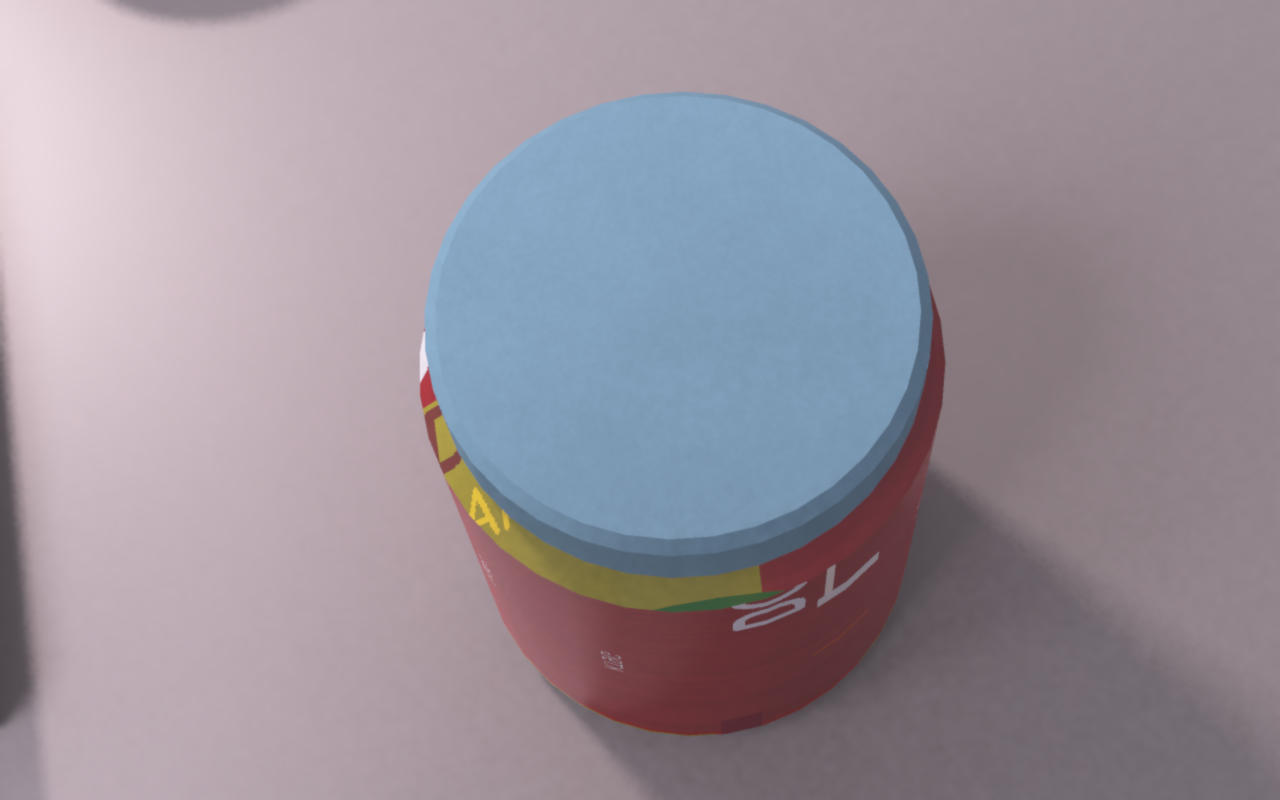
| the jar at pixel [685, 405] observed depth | 0.32 metres |
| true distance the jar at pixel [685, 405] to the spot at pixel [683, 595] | 0.03 metres |
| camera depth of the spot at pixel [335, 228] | 0.46 metres |
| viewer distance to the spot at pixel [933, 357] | 0.34 metres |
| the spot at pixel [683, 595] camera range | 0.32 metres |
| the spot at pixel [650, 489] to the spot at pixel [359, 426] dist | 0.14 metres |
